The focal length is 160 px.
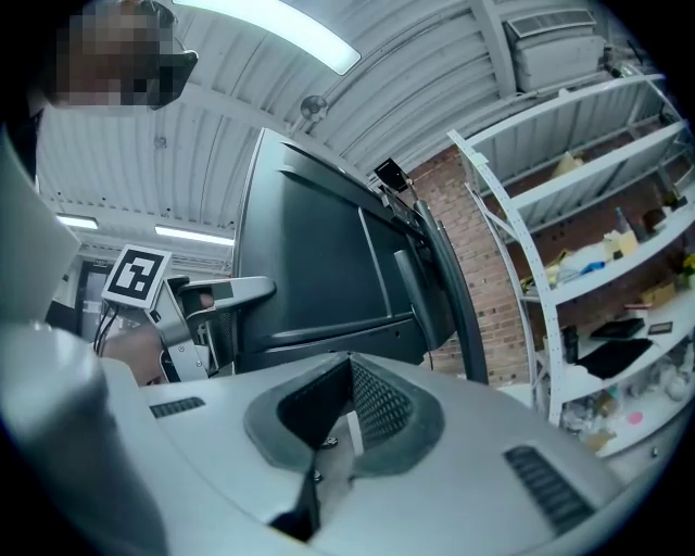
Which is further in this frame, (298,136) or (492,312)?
(298,136)

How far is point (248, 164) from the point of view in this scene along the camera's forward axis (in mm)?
1452

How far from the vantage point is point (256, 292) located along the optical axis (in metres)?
0.161

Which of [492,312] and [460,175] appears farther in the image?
[460,175]

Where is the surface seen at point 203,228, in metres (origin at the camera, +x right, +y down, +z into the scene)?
(-2.364, -0.750, 2.092)

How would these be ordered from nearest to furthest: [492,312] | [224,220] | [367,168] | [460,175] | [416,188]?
[492,312] < [460,175] < [416,188] < [367,168] < [224,220]

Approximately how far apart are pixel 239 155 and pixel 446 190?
211.1 cm

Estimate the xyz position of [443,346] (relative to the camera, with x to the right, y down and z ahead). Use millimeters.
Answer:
(787, 604, 1194)

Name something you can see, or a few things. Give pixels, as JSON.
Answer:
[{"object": "screen", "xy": [325, 272]}]

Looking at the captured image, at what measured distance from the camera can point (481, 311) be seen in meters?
1.024

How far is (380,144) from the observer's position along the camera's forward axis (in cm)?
154.3

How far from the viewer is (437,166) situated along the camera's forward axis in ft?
4.376

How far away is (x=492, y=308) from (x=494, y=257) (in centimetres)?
38.0

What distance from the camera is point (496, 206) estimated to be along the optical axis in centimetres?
96.8

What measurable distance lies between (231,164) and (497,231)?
2.581m

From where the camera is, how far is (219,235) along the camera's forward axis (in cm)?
226.9

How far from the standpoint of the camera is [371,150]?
1606mm

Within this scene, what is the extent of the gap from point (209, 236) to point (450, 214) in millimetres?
2994
